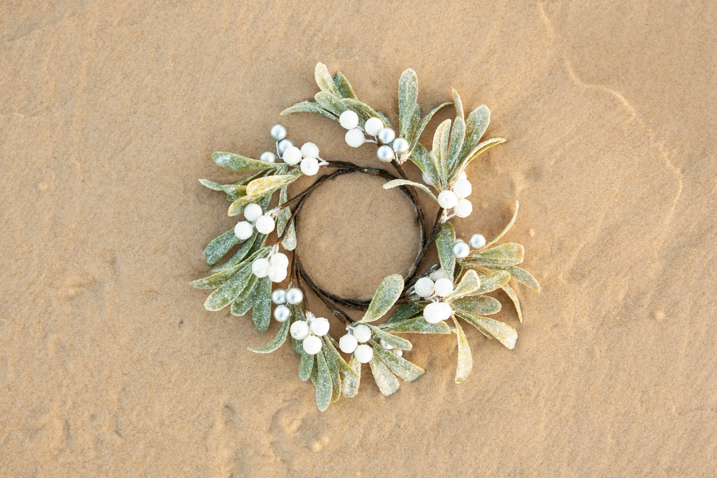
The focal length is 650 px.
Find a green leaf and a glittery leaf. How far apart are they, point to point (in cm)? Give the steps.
Green leaf: at (408, 104), depth ≈ 45.4 cm
Glittery leaf: at (462, 355), depth ≈ 44.4 cm
Gap across the image ≈ 17.6 cm
Depth gap = 45.4 - 44.4 = 1.0 cm
Total distance = √(gap across the image² + depth gap²) = √(17.6² + 1.0²) = 17.6 cm
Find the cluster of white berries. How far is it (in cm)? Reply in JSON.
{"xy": [374, 131], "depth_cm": 45.1}
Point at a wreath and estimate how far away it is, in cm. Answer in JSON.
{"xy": [409, 292], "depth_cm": 46.1}
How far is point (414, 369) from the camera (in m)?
0.456
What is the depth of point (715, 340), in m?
0.468
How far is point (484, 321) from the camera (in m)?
0.453
